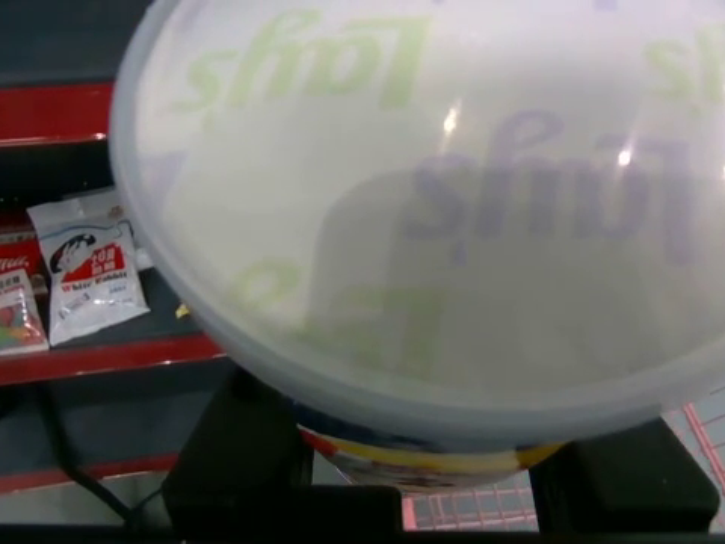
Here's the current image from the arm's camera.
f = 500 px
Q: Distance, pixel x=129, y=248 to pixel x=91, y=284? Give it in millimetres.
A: Around 73 millimetres.
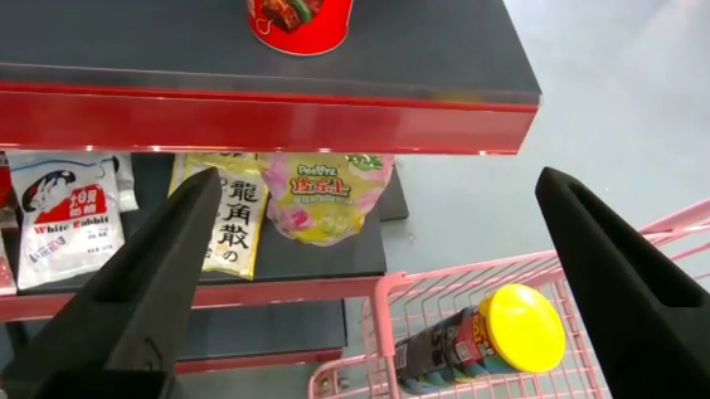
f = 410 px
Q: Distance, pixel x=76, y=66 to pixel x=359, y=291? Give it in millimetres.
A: Around 511 millimetres.
